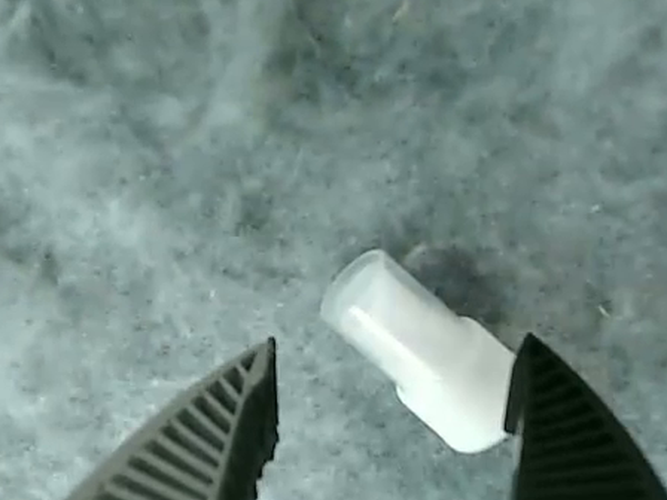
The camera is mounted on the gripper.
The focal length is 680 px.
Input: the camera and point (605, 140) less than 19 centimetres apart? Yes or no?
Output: yes
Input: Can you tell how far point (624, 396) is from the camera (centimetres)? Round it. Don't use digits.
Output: fifteen centimetres
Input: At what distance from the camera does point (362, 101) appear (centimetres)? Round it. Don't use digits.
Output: eleven centimetres
